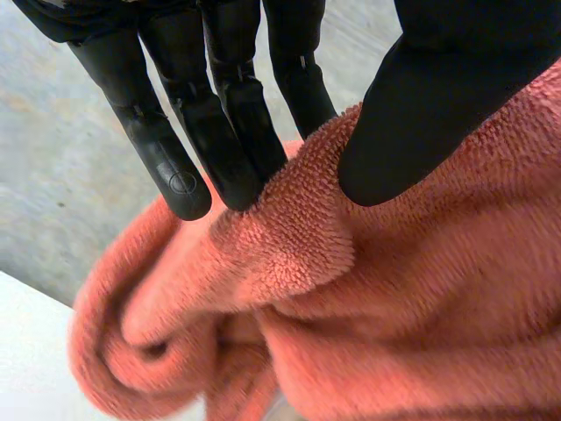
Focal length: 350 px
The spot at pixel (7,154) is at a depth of 491 mm.
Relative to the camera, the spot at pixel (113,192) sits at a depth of 503 mm.
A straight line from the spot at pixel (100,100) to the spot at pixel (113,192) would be 136 mm long.
